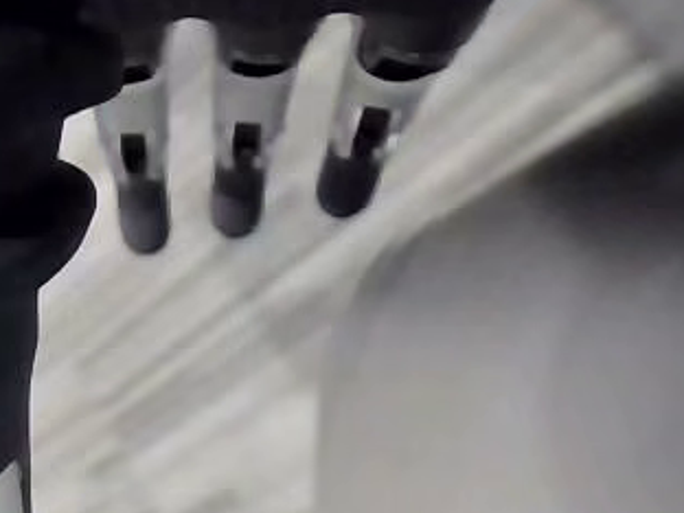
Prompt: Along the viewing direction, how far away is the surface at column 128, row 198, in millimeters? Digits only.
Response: 161

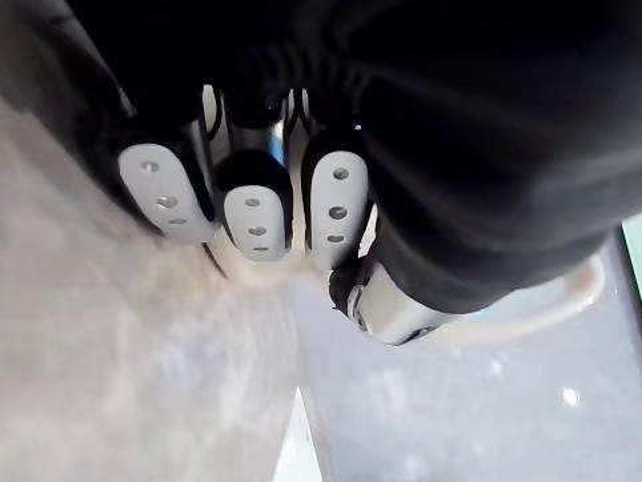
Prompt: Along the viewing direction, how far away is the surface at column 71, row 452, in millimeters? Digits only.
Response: 67

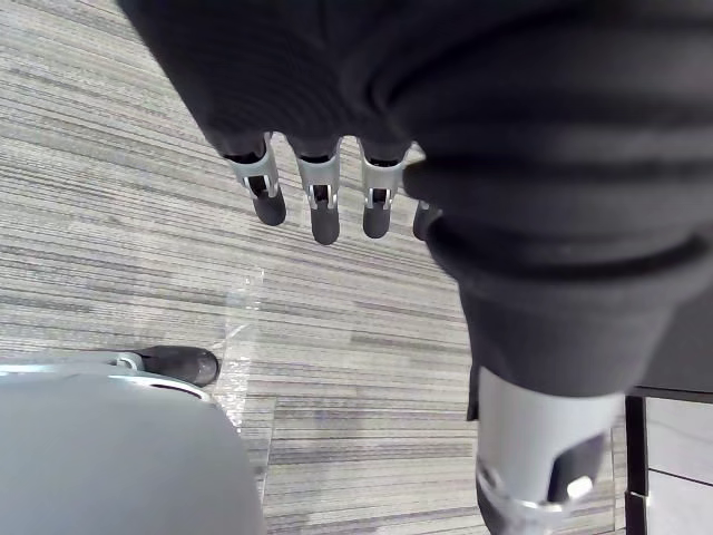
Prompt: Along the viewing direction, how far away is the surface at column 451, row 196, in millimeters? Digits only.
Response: 62

